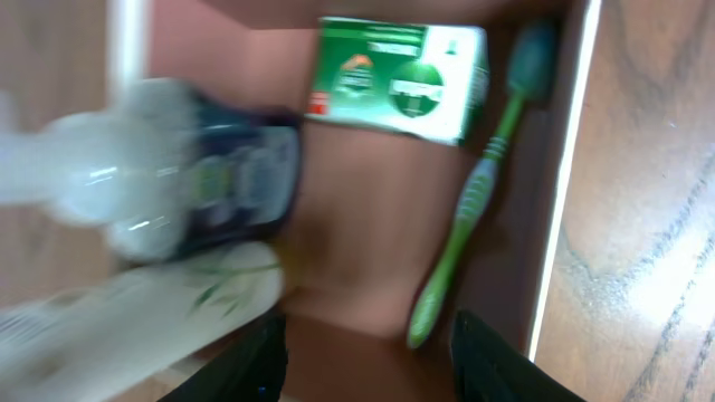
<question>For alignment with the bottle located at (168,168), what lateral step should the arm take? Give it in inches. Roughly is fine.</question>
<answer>3 inches to the left, approximately.</answer>
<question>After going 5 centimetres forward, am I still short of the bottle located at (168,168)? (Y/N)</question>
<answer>Y</answer>
